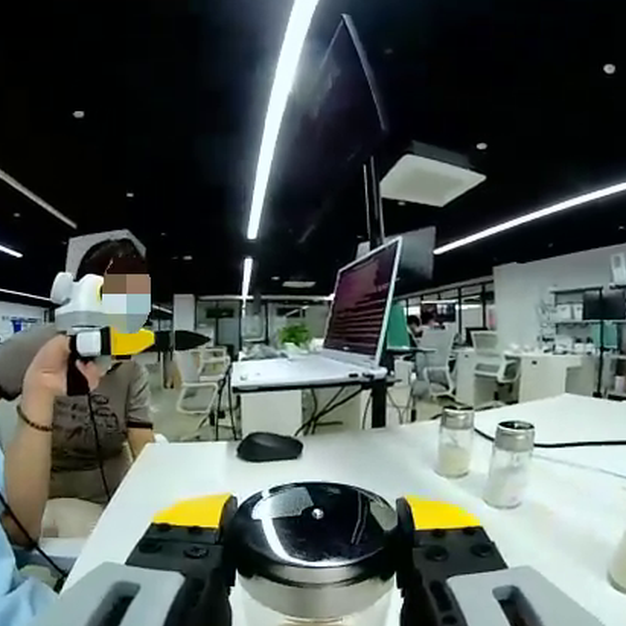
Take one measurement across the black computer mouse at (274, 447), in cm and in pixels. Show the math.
Real size: about 9.7 cm
Endpoints: (238, 447), (302, 447)
Apparent size = 302 - 238 = 64 px
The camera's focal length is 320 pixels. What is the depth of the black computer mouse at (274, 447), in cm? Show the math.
Depth = focal length * real size / apparent size = 320 * 9.7 / 64 = 48.5 cm
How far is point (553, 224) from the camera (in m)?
3.582
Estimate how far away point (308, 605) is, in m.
0.071
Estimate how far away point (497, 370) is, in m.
3.230
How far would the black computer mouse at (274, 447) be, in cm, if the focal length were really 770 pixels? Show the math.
Depth = focal length * real size / apparent size = 770 * 9.7 / 64 = 116.7 cm
